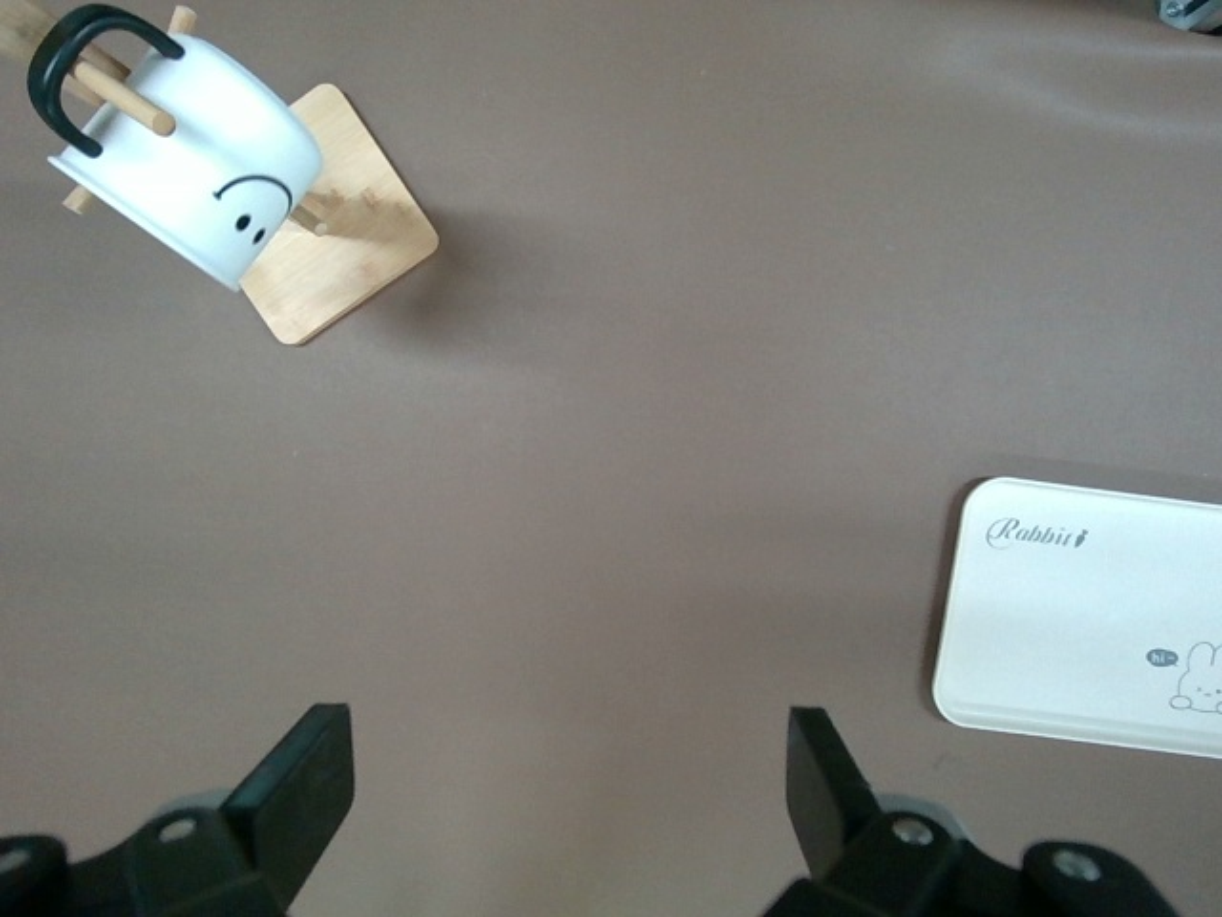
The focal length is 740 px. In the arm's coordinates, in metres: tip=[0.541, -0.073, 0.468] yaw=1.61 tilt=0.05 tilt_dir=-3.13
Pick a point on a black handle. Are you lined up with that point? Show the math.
Black handle: at (52, 56)
Going straight down, the gripper lands at: (606, 515)
Gap right in the picture ≈ -0.217 m
Gap up in the picture ≈ 0.230 m
Picture right, in the arm's axes = (cos(yaw), sin(yaw)) = (cos(1.61), sin(1.61)) = (-0.039, 0.999)
Picture up, in the arm's axes = (-sin(yaw), cos(yaw)) = (-0.999, -0.039)
Move = gap right · picture right + gap up · picture up = -0.217 · (-0.039, 0.999) + 0.230 · (-0.999, -0.039) = (-0.221, -0.226) m
Target = tip + move = (0.541, -0.073) + (-0.221, -0.226) = (0.320, -0.299) m
Length of the move = √((-0.221)² + (-0.226)²) = 0.316 m
Lined up (within 0.02 m)? 0.316 ≥ 0.02, so no
